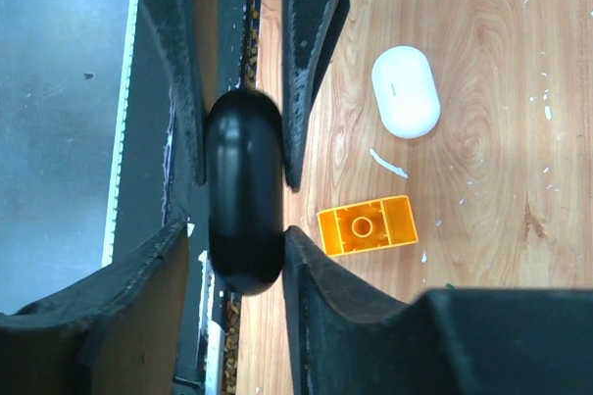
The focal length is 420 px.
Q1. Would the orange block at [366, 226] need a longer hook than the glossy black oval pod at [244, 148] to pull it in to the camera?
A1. yes

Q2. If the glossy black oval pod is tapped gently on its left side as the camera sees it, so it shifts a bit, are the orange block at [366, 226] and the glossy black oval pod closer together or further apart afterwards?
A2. closer together

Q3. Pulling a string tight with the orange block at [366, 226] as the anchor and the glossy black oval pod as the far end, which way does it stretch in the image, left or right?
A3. left

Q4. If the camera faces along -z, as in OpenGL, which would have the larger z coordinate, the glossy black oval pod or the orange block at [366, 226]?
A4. the glossy black oval pod

